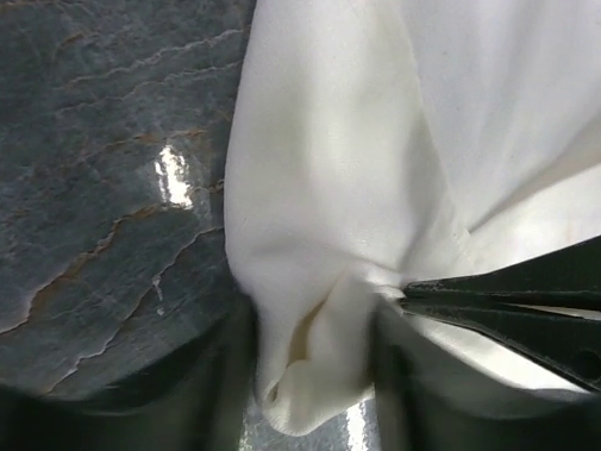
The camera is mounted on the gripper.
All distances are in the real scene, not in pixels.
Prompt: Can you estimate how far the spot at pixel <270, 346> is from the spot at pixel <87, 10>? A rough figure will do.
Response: 0.10m

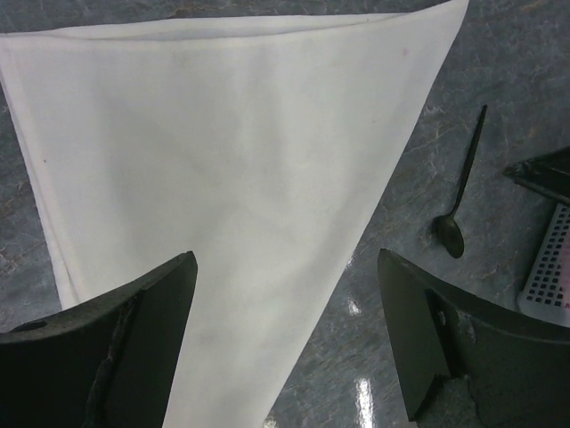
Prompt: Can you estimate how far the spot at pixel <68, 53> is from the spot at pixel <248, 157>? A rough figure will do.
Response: 0.15m

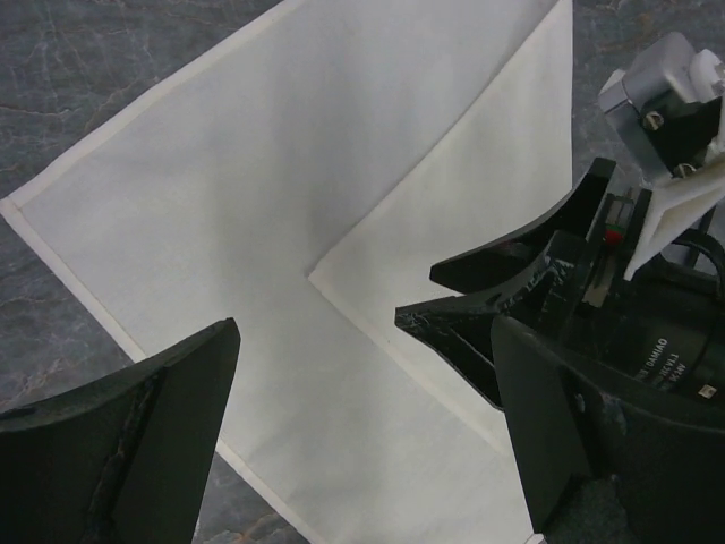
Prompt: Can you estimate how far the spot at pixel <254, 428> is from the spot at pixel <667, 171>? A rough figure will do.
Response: 0.30m

